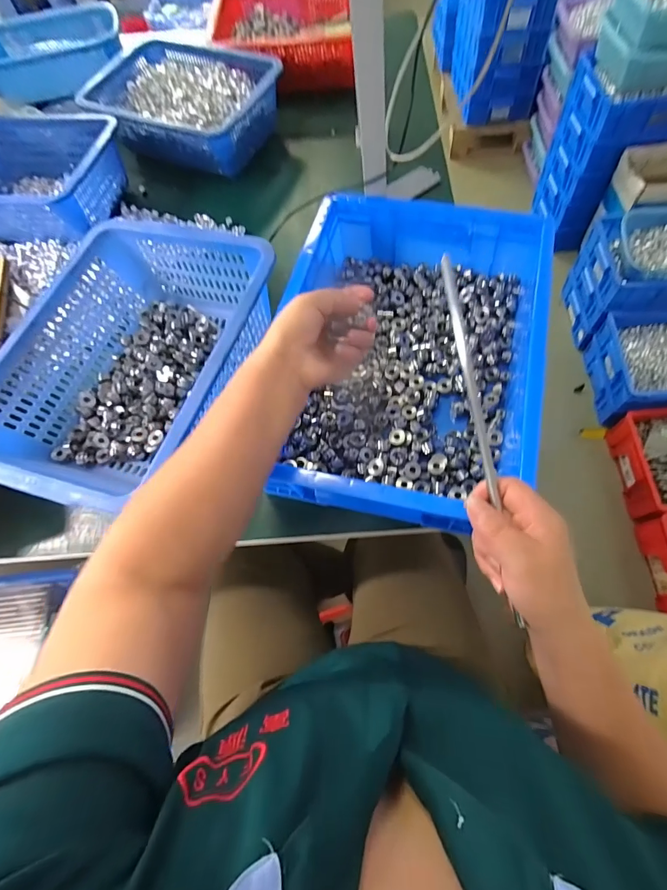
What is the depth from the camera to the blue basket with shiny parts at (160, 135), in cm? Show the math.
Edges: (78, 92), (273, 130)
Physical span across the view ≈ 36.8 cm
Span in pixels = sqrt((273 - 78)^2 + (130 - 92)^2) = 199 px
Focal length ≈ 390 px
Depth = focal length * physical span / span in pixels = 390 * 36.8 / 199 = 72.1 cm
